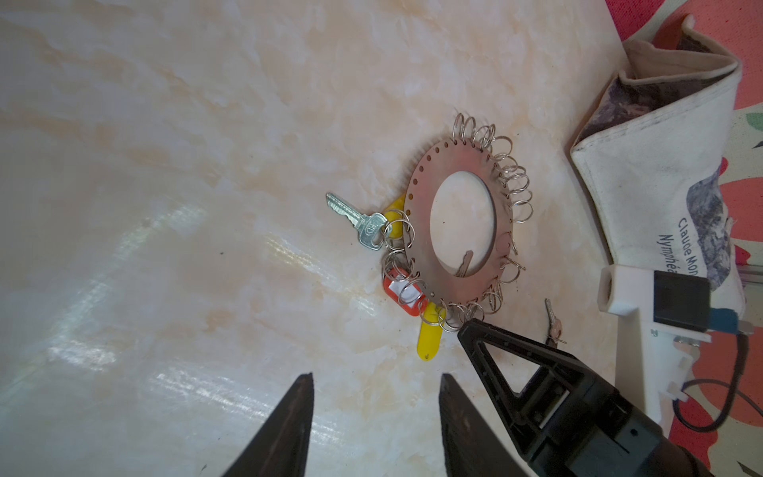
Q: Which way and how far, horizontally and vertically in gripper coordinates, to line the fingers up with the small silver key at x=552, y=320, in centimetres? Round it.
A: Go 21 centimetres right and 14 centimetres down.
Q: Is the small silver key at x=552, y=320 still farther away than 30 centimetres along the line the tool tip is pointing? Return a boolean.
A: False
